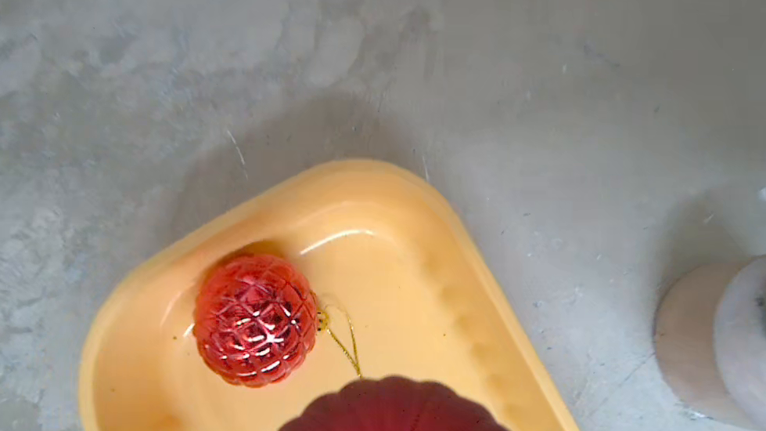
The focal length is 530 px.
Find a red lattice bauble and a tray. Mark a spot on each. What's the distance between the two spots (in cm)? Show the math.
Red lattice bauble: at (253, 308), depth ≈ 22.3 cm
Tray: at (379, 242), depth ≈ 27.7 cm
Gap in the image plane ≈ 5.8 cm
Depth gap = 27.7 − 22.3 = 5.4 cm
Straight-line distance = √(gap in the image plane² + depth gap²) = √(5.8² + 5.4²) = 7.9 cm
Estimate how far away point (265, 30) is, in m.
0.30
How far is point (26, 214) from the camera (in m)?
0.27
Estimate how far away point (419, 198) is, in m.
0.23
